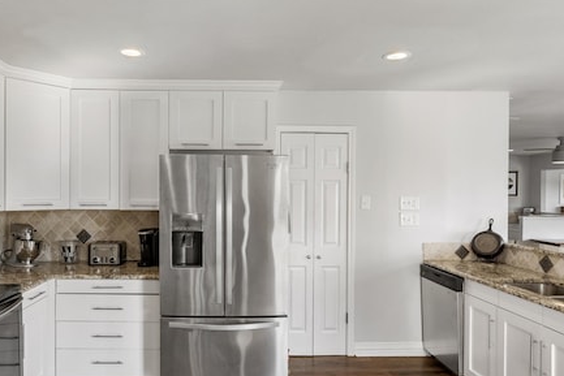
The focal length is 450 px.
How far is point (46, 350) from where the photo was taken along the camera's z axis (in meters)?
3.06

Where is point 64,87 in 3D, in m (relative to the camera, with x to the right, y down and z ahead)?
(-1.75, -0.81, 3.43)

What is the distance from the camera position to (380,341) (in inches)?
165

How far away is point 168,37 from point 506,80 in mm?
2744

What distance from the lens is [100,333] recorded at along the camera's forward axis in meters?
3.21

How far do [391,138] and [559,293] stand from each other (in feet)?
5.72

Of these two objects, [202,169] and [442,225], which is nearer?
[202,169]

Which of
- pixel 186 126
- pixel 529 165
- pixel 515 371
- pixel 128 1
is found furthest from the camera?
pixel 529 165

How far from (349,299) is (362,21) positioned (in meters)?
2.55

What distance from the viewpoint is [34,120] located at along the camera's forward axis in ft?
10.6

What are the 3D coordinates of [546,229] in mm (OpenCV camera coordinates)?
(5103, 811, 9391)

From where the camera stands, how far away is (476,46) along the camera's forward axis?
291cm

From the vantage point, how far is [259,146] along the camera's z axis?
3644 mm

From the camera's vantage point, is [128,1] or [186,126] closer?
[128,1]

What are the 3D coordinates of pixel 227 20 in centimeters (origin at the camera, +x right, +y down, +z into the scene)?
(-29, -88, 233)

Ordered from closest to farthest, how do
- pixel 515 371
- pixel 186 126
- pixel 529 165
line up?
pixel 515 371 < pixel 186 126 < pixel 529 165

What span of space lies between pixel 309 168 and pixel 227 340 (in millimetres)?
1703

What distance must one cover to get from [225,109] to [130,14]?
145cm

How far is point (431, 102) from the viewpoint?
4241mm

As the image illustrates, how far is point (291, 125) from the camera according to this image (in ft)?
13.4

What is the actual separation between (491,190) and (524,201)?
746cm

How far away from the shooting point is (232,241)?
3176 mm

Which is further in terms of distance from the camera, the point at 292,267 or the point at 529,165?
the point at 529,165
